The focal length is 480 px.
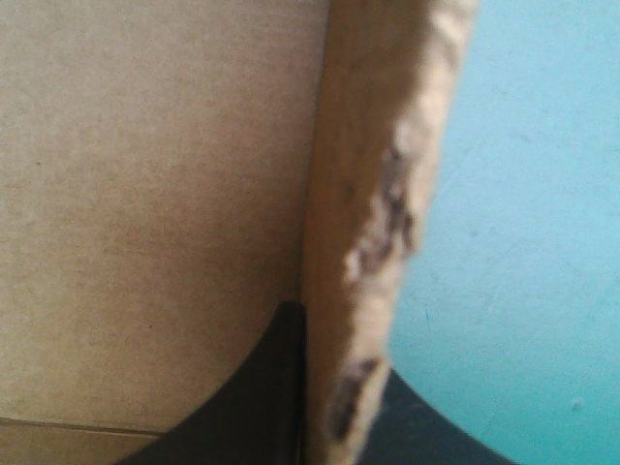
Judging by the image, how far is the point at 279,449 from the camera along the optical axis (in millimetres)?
62

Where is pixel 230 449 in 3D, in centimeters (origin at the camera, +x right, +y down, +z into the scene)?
(-1.0, 3.1, 6.2)

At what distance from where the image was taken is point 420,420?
0.233ft

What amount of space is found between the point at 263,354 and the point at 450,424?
0.036m

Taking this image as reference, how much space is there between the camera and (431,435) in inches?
2.63

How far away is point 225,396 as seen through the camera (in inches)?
3.03

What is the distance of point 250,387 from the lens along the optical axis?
8.0cm

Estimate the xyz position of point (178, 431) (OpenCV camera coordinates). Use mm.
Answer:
(-18, 30, 66)

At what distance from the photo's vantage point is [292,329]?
10.1cm

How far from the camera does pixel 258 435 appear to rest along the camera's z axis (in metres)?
0.066

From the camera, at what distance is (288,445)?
0.065m

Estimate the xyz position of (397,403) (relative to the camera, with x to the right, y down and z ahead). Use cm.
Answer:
(1.4, 3.0, 7.6)

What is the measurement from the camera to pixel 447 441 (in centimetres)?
6.5
